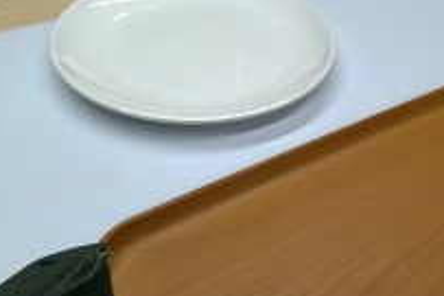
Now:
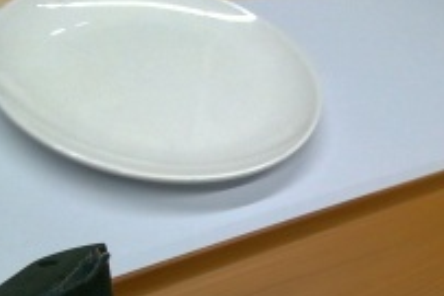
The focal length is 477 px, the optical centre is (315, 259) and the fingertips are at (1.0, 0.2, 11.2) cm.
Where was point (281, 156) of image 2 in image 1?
[303, 90]
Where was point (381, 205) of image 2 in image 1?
[399, 119]
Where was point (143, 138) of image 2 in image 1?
[188, 94]
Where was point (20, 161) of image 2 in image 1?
[89, 124]
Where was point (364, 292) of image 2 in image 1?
[392, 188]
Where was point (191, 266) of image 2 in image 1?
[240, 183]
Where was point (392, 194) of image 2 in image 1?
[407, 109]
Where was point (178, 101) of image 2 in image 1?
[212, 62]
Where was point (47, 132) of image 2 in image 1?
[109, 97]
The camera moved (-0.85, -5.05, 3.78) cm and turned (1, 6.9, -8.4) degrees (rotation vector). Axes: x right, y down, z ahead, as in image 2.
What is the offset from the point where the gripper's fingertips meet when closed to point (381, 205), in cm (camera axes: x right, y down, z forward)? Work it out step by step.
In image 1: (399, 119)
Lens distortion: small
Corrected for the turn = (399, 119) rotated by (-1, -6.9, 8.4) degrees = (359, 139)
Parallax in y = 139 - 205 = -66 px
Pixels from centre = 139 - 259 = -120 px
Depth = (focal length × move down - pixels from centre × move ahead) / parallax = (477 × (-5.05) - (-120) × 3.78) / (-66) = (-2408.85 - (-453.6)) / (-66) = -1955.25 / (-66) = 29.6 cm
Right of the camera = (x - centre x) × depth / focal length = (381 - 315) × 29.6 / 477 = 4.1 cm
Down from the camera = (y - centre y) × depth / focal length = (205 - 259) × 29.6 / 477 = -3.4 cm
From the fingertips = (right, down, depth) - fingertips = (4.1, -3.4, 29.6) - (1.0, 0.2, 11.2) = (3.1, -3.6, 18.4) cm
Between the fingers? no
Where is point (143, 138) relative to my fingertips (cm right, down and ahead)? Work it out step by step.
In image 1: (188, 94)
Lens distortion: small
Corrected for the turn = (188, 94) rotated by (-1, -6.9, 8.4) degrees = (152, 76)
Parallax in y = 76 - 138 = -62 px
Pixels from centre = 76 - 259 = -183 px
Depth = (focal length × move down - pixels from centre × move ahead) / parallax = (477 × (-5.05) - (-183) × 3.78) / (-62) = (-2408.85 - (-691.74)) / (-62) = -1717.11 / (-62) = 27.7 cm
Right of the camera = (x - centre x) × depth / focal length = (143 - 315) × 27.7 / 477 = -10.0 cm
Down from the camera = (y - centre y) × depth / focal length = (138 - 259) × 27.7 / 477 = -7.0 cm
From the fingertips = (right, down, depth) - fingertips = (-10.0, -7.0, 27.7) - (1.0, 0.2, 11.2) = (-11.0, -7.2, 16.5) cm
Between the fingers? no
